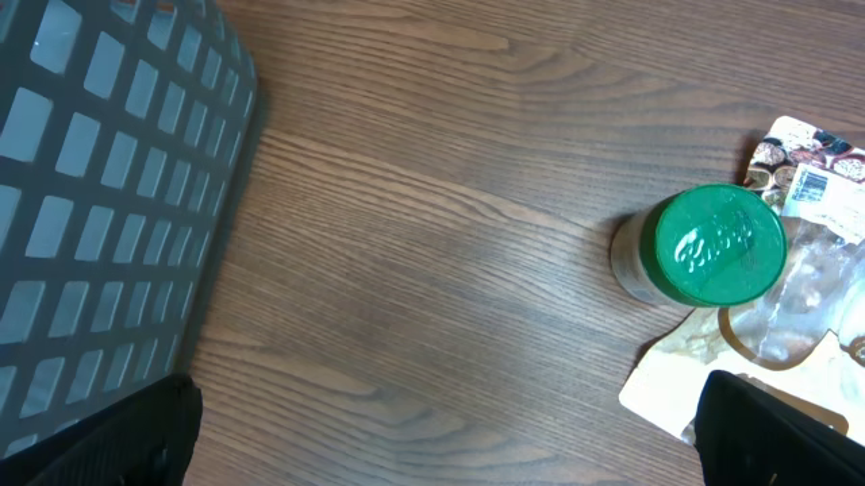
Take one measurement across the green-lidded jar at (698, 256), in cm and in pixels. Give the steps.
Actual size ≈ 6.3 cm
Endpoints: (698, 186), (698, 305)
Size in the image = 305 - 186 = 119 px
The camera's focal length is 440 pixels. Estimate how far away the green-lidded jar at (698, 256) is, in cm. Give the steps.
Distance from the camera = focal length × actual size / size in the image = 440 × 6.3 / 119 = 23.3 cm
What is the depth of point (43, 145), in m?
0.165
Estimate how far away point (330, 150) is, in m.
0.346
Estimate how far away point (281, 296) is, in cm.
33.7
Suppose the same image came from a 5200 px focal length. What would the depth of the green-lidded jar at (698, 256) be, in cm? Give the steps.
Distance from the camera = focal length × actual size / size in the image = 5200 × 6.3 / 119 = 275.3 cm
